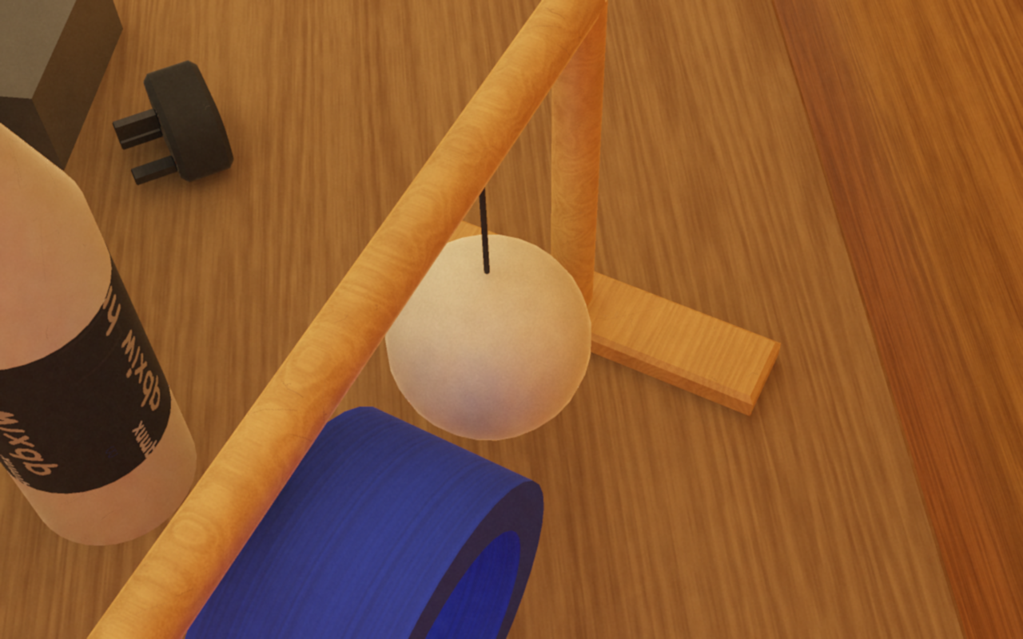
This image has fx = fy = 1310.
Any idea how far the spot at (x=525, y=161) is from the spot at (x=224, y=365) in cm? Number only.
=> 15.5
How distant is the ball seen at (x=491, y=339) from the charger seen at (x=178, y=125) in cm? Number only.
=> 20.6
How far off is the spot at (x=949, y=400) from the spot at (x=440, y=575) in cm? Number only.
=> 30.5
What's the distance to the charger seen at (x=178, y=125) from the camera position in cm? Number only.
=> 52.9
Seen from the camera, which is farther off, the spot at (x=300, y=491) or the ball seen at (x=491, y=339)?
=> ball seen at (x=491, y=339)
